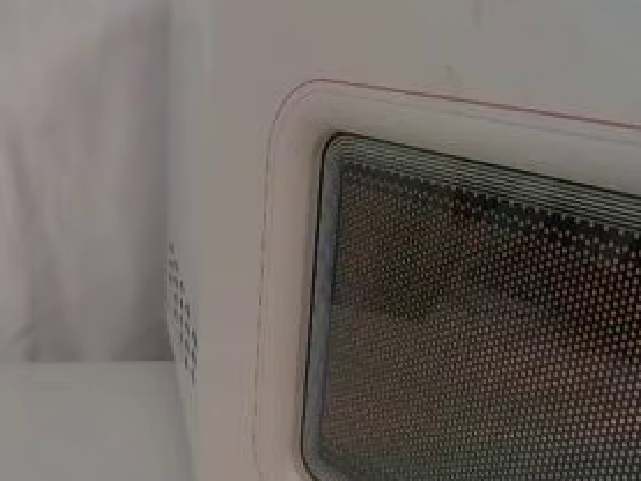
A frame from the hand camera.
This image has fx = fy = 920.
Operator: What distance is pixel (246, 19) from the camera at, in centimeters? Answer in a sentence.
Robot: From the lens, pixel (246, 19) is about 32.0 cm away.
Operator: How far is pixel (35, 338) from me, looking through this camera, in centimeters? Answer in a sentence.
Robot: The z-distance from the camera to pixel (35, 338) is 66.8 cm.
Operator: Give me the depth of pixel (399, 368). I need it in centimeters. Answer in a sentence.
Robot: From where the picture was taken, pixel (399, 368) is about 28.9 cm away.
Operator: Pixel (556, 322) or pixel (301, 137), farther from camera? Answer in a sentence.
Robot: Measured from the camera, the farther of pixel (556, 322) and pixel (301, 137) is pixel (301, 137).
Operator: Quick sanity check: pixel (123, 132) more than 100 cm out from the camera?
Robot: no
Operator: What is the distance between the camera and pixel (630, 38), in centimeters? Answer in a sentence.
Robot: Pixel (630, 38) has a depth from the camera of 21.2 cm.
